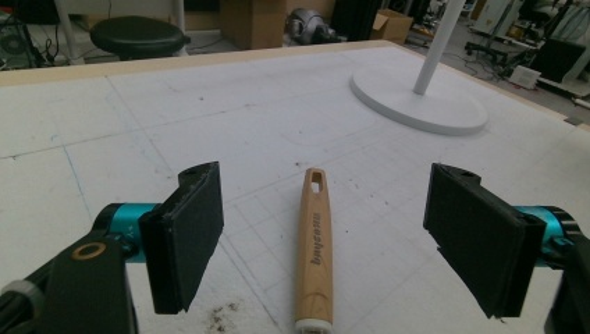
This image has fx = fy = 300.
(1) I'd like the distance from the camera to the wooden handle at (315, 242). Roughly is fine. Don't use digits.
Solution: one hundred ninety-five millimetres
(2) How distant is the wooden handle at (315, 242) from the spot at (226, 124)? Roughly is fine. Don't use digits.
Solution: one hundred eighty-five millimetres
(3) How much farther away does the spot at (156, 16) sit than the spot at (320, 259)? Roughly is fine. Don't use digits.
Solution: one thousand five hundred sixty-four millimetres
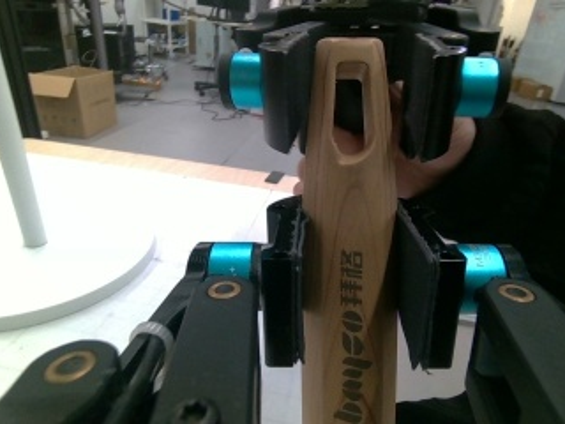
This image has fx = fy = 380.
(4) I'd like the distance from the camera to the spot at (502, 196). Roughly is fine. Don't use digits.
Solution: two hundred forty-three millimetres
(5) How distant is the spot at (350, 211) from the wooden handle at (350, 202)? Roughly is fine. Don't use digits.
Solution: two millimetres
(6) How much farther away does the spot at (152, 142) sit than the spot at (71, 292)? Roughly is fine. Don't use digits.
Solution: two thousand two hundred twenty-three millimetres
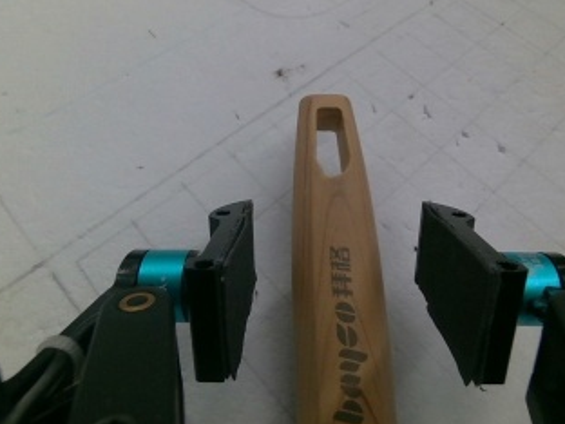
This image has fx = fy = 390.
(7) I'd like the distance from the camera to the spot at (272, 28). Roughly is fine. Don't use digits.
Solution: one hundred sixty-nine millimetres
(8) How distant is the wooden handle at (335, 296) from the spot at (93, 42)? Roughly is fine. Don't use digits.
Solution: one hundred forty-four millimetres
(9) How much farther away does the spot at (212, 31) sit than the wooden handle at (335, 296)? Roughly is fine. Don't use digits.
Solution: seventy-three millimetres
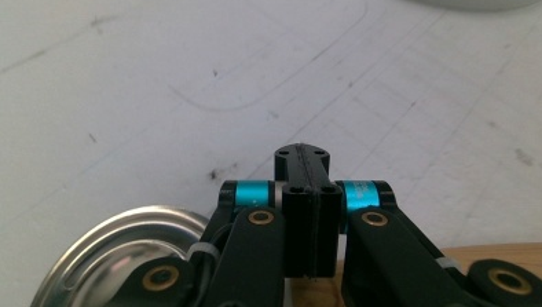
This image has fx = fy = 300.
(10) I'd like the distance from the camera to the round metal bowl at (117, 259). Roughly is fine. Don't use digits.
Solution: one hundred millimetres
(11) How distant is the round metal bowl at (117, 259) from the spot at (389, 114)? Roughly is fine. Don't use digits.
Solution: one hundred thirty-four millimetres
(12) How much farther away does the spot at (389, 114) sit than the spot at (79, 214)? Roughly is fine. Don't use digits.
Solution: thirty-five millimetres
